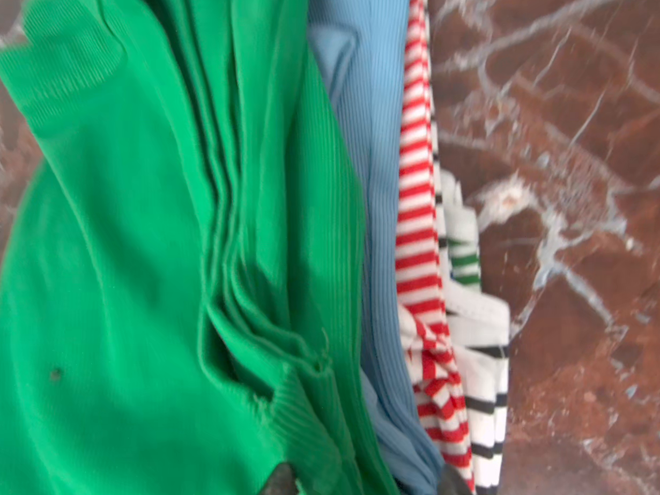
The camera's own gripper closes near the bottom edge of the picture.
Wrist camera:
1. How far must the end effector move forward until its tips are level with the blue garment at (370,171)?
89 mm
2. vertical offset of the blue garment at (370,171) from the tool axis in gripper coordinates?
56 mm up
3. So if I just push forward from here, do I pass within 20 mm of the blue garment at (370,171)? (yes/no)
no
